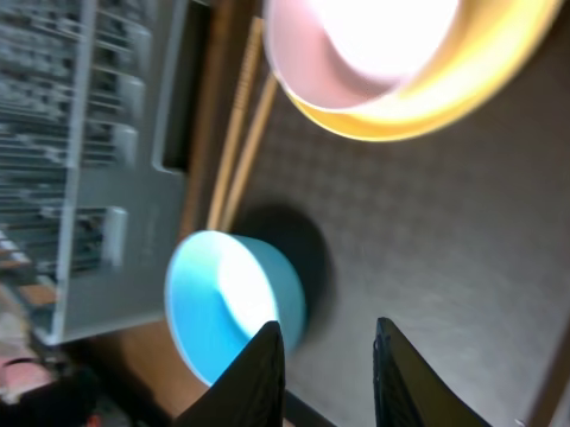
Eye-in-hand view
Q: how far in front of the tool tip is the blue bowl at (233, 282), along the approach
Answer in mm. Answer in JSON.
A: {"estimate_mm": 204}
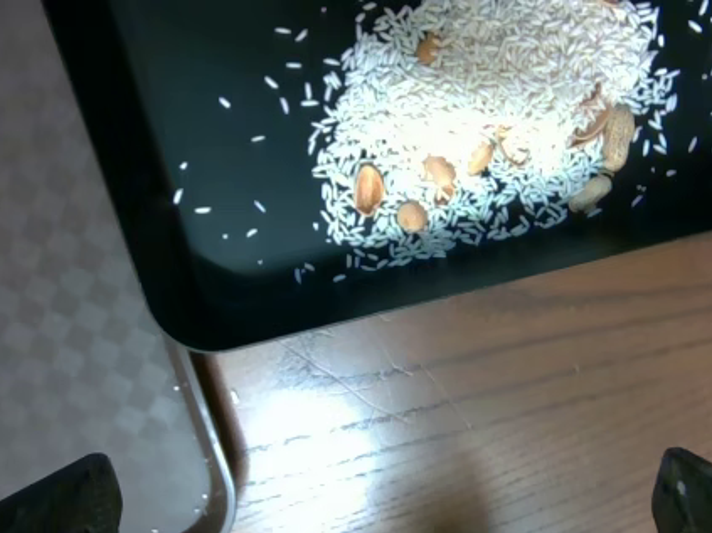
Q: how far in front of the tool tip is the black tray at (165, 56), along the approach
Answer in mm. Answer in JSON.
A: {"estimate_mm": 177}
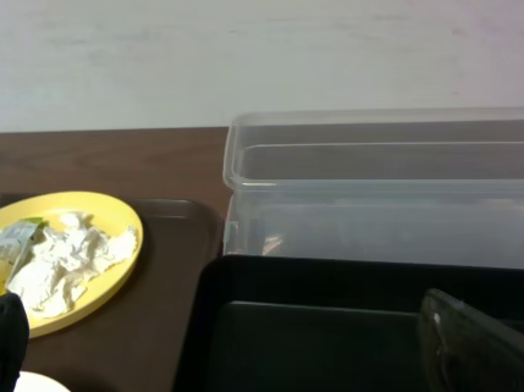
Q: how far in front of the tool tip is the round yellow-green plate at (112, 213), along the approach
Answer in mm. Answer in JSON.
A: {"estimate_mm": 280}
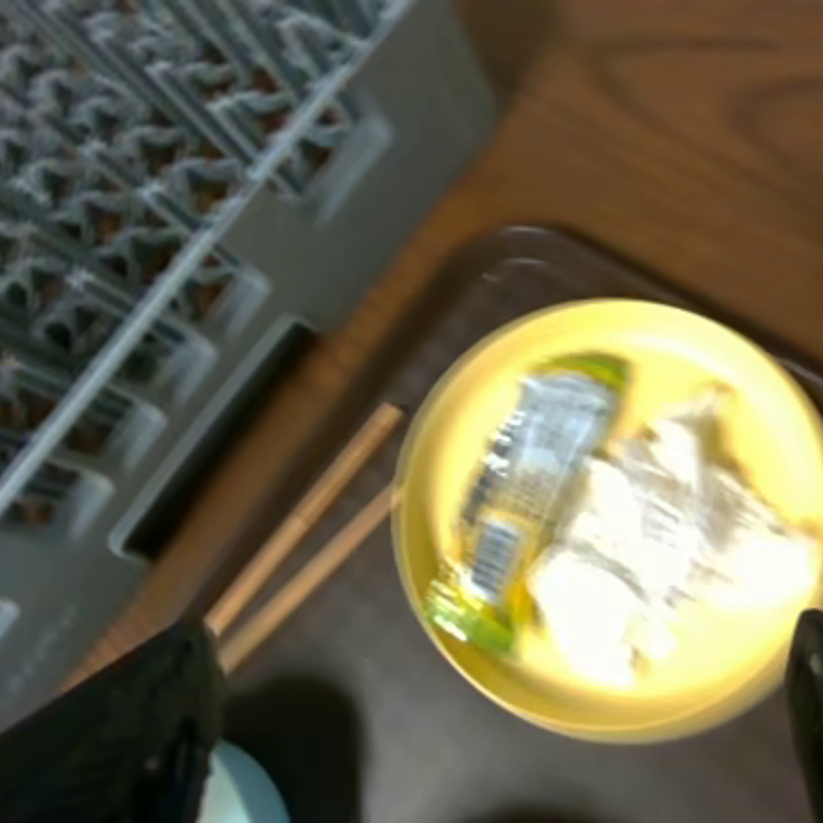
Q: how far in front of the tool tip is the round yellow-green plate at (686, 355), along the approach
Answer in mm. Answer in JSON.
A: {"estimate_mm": 238}
